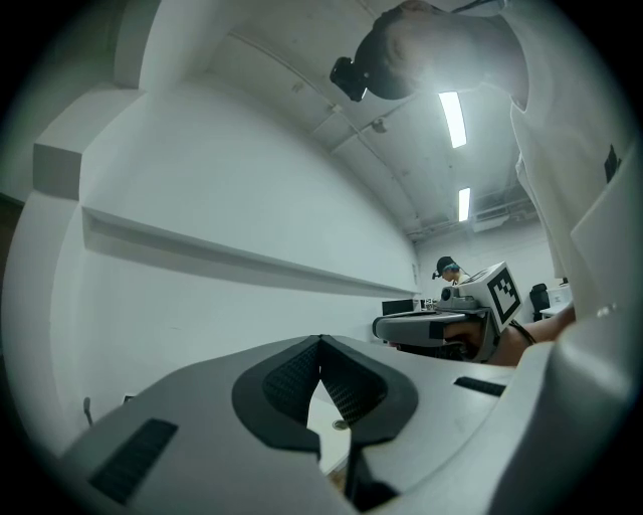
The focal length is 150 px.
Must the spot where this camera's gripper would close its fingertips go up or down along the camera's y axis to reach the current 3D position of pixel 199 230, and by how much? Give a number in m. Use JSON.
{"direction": "up", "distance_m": 0.173}

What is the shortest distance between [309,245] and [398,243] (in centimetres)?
216.3

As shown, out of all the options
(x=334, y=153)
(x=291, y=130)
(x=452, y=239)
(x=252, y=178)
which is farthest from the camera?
(x=452, y=239)

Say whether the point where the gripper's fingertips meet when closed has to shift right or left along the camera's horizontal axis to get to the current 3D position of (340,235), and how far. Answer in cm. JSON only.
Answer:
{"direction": "right", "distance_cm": 16.9}

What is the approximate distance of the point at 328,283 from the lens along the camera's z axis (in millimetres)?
1302

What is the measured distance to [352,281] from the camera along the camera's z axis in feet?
4.918

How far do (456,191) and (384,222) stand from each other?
168.5 centimetres

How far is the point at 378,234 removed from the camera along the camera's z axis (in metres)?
2.027

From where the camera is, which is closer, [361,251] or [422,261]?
[361,251]

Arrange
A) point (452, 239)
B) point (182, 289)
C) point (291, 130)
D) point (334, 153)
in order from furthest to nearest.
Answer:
1. point (452, 239)
2. point (334, 153)
3. point (291, 130)
4. point (182, 289)

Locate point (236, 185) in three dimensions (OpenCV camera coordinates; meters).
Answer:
(-0.483, -0.409, 0.764)

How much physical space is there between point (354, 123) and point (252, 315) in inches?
79.20

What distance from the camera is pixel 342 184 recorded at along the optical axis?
162.5 cm

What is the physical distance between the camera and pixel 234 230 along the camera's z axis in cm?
71.5

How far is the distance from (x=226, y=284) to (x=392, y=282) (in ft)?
6.664

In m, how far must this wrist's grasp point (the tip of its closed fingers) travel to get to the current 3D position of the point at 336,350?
0.028

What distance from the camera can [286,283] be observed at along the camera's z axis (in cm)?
103.2

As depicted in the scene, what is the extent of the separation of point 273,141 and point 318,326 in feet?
5.059

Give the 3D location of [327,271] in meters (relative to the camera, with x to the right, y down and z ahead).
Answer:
(0.049, 0.111, 1.145)

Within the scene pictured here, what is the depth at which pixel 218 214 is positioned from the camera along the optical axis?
0.670 meters

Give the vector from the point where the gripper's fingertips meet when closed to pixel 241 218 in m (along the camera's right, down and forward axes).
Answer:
(-0.435, -0.258, 0.646)

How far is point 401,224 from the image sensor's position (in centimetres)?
305.5

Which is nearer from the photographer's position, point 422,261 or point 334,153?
point 334,153

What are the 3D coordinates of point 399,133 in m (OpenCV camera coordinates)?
(0.980, -1.537, 1.458)

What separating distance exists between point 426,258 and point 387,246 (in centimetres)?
219.6

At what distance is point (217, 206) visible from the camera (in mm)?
672
